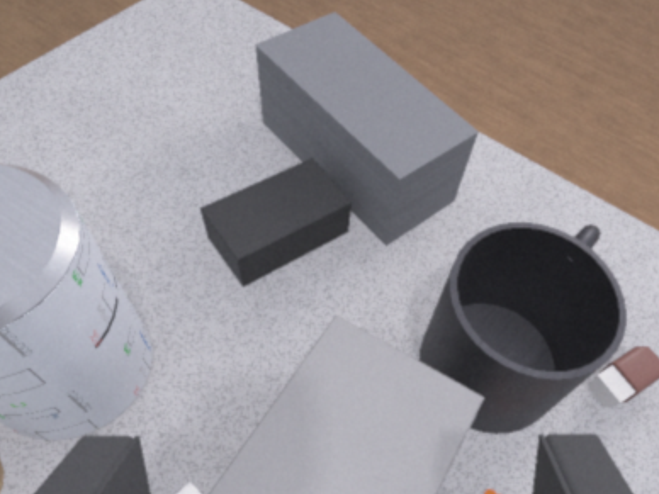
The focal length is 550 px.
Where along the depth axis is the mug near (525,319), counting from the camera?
30 cm.

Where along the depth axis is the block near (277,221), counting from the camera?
30 cm.

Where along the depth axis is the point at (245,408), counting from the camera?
27 cm.

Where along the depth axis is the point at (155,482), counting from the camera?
25 cm.

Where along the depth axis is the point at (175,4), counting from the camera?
46 cm.

